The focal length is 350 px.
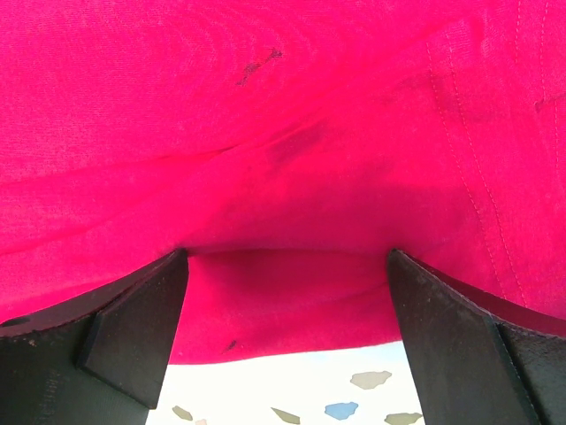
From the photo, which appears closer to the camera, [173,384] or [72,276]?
[72,276]

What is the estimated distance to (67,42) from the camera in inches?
5.31

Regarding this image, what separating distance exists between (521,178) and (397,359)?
0.100 meters

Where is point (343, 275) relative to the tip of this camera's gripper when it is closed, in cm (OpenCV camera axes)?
(2.5, 0.8, 0.4)

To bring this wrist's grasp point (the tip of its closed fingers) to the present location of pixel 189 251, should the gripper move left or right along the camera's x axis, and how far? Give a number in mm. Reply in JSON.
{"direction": "left", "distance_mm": 43}

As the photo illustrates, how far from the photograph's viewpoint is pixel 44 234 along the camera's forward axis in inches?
6.36

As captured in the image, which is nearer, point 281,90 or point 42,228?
point 281,90

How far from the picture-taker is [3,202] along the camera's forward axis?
0.158 meters

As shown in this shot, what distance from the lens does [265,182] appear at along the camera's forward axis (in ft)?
0.458

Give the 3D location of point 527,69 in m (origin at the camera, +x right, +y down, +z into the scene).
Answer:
(0.083, -0.052, 0.121)

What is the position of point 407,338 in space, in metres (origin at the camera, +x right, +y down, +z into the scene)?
(0.042, 0.044, 0.125)

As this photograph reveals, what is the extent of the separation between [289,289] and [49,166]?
11.9 centimetres

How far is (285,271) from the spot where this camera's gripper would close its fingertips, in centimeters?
0.9

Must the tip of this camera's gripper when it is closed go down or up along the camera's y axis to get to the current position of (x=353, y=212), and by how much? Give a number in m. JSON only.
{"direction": "up", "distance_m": 0.020}

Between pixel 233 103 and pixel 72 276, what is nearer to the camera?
pixel 233 103

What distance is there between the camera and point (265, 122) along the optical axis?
135 millimetres

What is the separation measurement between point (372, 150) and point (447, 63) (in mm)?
39

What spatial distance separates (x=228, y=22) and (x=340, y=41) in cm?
4.1

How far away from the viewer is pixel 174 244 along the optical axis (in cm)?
15.3

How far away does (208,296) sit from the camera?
164mm

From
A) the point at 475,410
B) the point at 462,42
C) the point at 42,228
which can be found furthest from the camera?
the point at 42,228

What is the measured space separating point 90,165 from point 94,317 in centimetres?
9.2

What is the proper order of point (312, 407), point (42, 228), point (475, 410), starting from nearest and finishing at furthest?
point (475, 410)
point (42, 228)
point (312, 407)

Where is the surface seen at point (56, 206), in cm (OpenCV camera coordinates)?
(-10.6, -0.5, 15.5)

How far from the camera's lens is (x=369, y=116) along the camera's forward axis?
0.131m

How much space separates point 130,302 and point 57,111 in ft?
0.322

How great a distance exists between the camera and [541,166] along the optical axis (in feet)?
0.426
